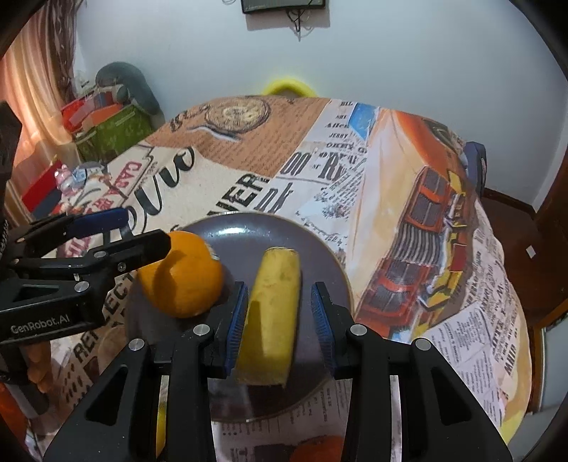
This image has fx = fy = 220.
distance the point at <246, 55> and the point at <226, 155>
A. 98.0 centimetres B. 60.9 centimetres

A

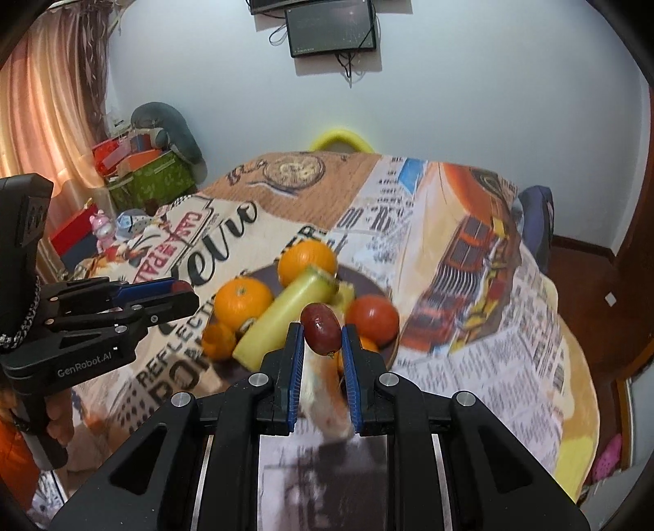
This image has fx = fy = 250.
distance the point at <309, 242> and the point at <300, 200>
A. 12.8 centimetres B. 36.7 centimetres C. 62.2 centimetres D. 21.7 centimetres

D

